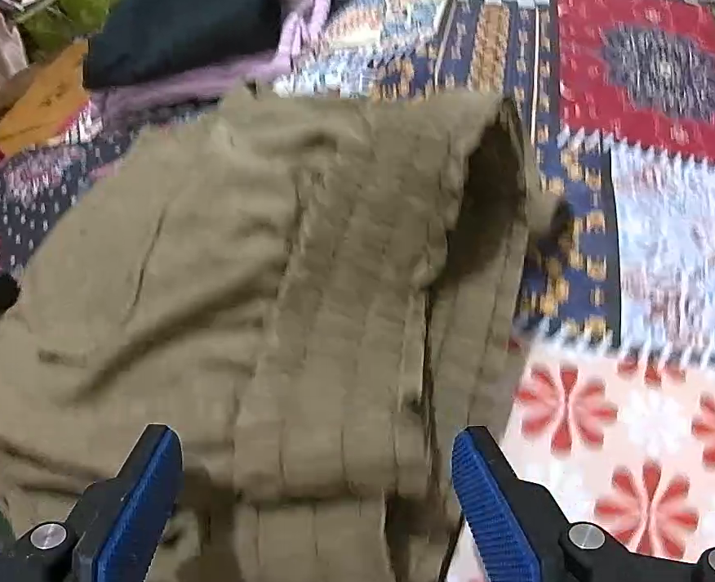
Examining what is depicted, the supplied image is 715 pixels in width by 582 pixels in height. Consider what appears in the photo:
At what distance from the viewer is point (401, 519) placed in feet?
0.463

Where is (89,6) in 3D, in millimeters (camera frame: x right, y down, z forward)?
(-882, -986, 1340)

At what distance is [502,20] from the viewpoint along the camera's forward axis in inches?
14.36

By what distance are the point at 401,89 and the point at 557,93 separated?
115 mm

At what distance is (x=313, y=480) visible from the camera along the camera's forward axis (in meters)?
0.130

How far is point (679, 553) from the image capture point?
0.132 metres

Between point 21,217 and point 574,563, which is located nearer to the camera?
point 574,563

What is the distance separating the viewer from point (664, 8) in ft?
1.132

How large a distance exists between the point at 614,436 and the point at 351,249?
121 mm

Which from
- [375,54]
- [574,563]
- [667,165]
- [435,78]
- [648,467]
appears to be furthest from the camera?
[375,54]

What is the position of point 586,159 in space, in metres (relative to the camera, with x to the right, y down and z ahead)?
(0.144, -0.082, 0.286)

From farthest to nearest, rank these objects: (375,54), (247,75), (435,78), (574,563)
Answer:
(247,75)
(375,54)
(435,78)
(574,563)

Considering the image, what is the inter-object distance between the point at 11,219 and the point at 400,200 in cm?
42.6

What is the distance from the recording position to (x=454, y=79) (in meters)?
0.333

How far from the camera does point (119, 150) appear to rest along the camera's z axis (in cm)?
43.5

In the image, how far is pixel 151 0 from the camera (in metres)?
0.453

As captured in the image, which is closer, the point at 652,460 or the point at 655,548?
the point at 655,548

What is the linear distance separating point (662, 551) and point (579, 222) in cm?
17.6

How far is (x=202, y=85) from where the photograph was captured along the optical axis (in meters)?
0.463

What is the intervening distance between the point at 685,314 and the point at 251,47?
41.0 cm

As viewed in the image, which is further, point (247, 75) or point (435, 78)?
point (247, 75)

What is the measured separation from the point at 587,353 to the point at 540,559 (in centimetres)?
14.9

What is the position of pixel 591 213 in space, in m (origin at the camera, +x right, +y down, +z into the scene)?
(0.131, -0.044, 0.259)
